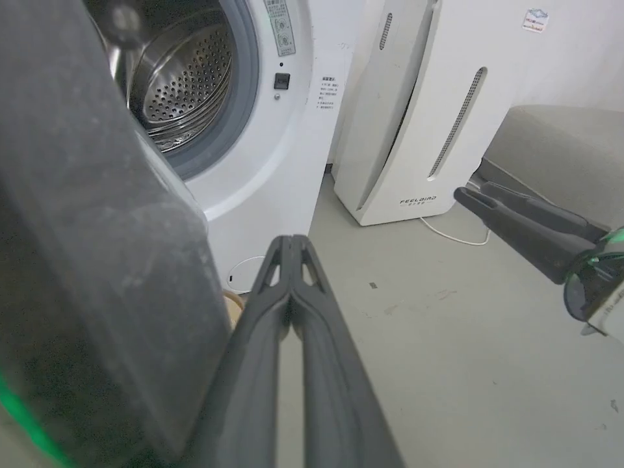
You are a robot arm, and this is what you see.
pixel <411, 104> range from camera (cm): 76.4
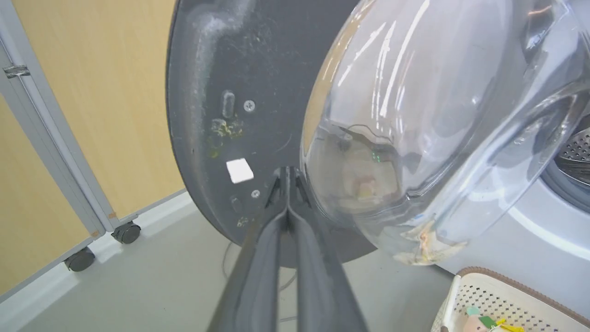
pixel <216, 274> range from camera (cm): 61.5
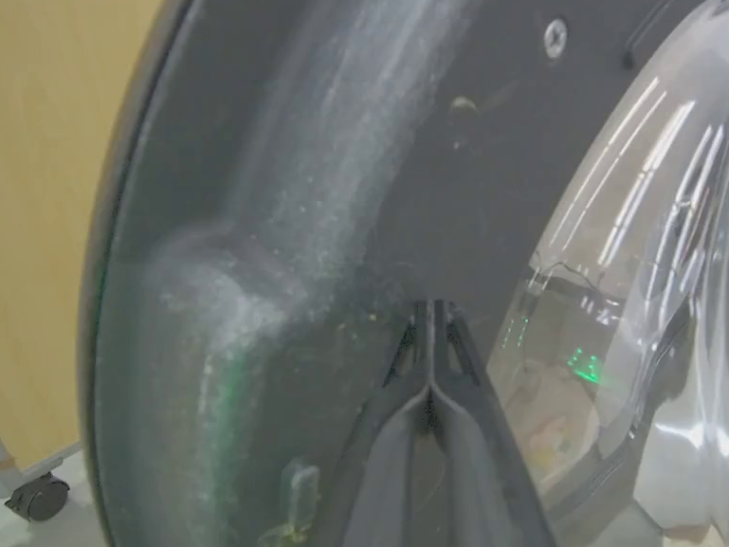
pixel <36, 364> range from camera (cm): 64.4
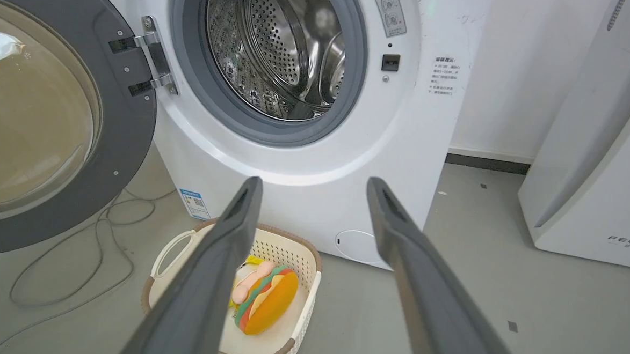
pixel <540, 336> range from camera (cm): 51.8
